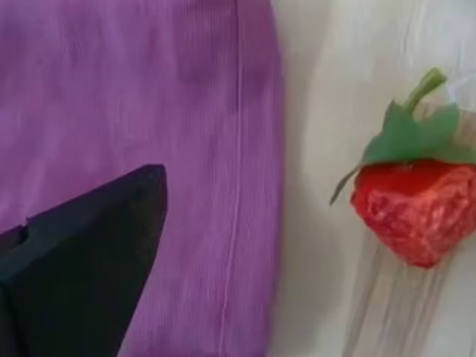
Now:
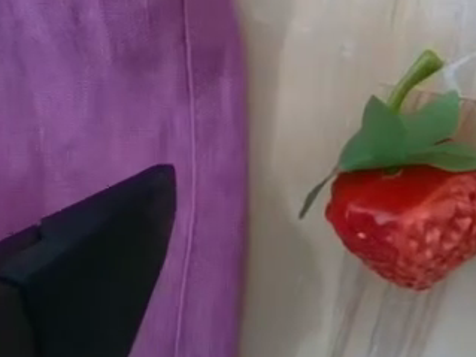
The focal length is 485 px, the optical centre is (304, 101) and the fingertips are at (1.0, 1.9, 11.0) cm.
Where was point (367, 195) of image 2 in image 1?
[385, 183]
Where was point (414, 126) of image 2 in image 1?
[424, 127]
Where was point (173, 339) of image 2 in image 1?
[220, 311]
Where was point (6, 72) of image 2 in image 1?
[89, 85]
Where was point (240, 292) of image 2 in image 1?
[277, 268]
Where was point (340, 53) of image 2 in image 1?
[361, 75]
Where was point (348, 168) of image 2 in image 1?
[370, 162]
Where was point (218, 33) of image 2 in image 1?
[264, 54]
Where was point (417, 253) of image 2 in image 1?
[425, 226]
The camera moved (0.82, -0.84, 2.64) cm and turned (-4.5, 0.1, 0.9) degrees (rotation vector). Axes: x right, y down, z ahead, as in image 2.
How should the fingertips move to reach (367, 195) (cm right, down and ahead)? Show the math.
In image 1: (385, 183)
Lens distortion: small
Without the rotation = (385, 183) rotated by (4.5, -0.1, -0.9) degrees = (384, 143)
Shift in y = 143 - 195 = -52 px
Pixels from centre = 143 - 101 = 42 px
Depth = (focal length * move down - pixels from centre * move ahead) / shift = (485 * (-0.84) - 42 * 2.64) / (-52) = (-407.4 - 110.88) / (-52) = -518.28 / (-52) = 10.0 cm
Right of the camera = (x - centre x) * depth / focal length = (367 - 304) * 10.0 / 485 = 1.3 cm
Down from the camera = (y - centre y) * depth / focal length = (195 - 101) * 10.0 / 485 = 1.9 cm
From the fingertips = (right, down, depth) - fingertips = (1.3, 1.9, 10.0) - (1.0, 1.9, 11.0) = (0.3, 0.0, -1.0) cm
Would closing now pinch that exact spot? yes
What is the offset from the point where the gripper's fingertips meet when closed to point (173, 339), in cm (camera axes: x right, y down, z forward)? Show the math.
In image 1: (220, 311)
Lens distortion: small
Without the rotation = (220, 311) rotated by (4.5, -0.1, -0.9) degrees = (225, 268)
Shift in y = 268 - 339 = -71 px
Pixels from centre = 268 - 101 = 167 px
Depth = (focal length * move down - pixels from centre * move ahead) / shift = (485 * (-0.84) - 167 * 2.64) / (-71) = (-407.4 - 440.88) / (-71) = -848.28 / (-71) = 11.9 cm
Right of the camera = (x - centre x) * depth / focal length = (173 - 304) * 11.9 / 485 = -3.2 cm
Down from the camera = (y - centre y) * depth / focal length = (339 - 101) * 11.9 / 485 = 5.8 cm
From the fingertips = (right, down, depth) - fingertips = (-3.2, 5.8, 11.9) - (1.0, 1.9, 11.0) = (-4.2, 3.9, 0.9) cm
Would closing now pinch that exact spot? no
